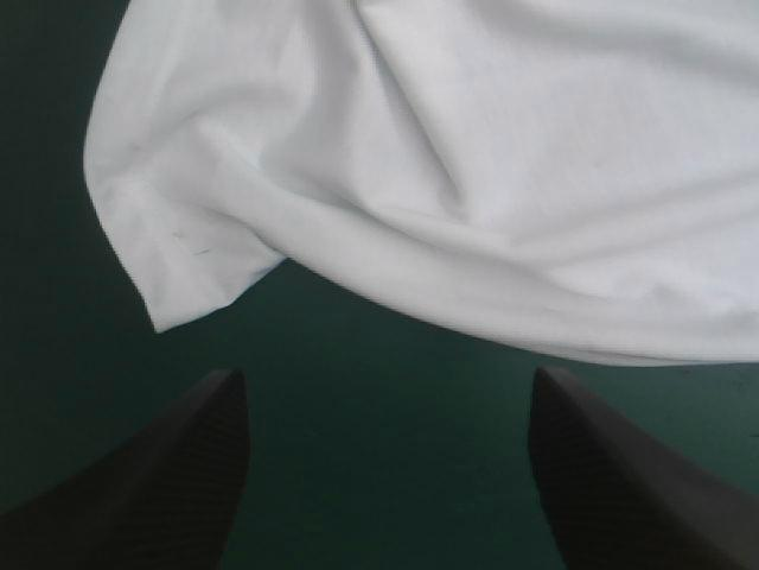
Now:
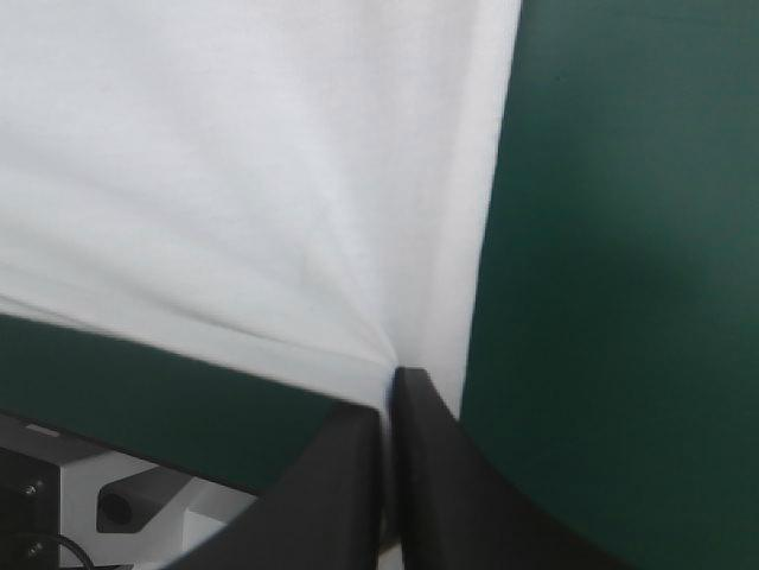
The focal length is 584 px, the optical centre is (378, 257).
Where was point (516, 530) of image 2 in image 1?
on the gripper
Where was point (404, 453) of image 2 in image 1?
on the gripper
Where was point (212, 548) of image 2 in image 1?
on the gripper
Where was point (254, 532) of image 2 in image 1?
on the gripper
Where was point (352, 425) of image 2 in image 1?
on the gripper
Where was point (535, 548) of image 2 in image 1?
on the gripper
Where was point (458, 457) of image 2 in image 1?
on the gripper
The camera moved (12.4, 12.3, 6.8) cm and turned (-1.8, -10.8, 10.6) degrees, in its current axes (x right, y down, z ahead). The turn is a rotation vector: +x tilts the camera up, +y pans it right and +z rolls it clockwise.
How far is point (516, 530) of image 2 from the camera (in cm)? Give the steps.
Same point in image 1: it moves with the camera, so can't triangulate
Depth by eye ≈ 6.6 cm
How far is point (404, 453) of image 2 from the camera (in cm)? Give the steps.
Same point in image 1: it moves with the camera, so can't triangulate
Depth by eye ≈ 9.2 cm
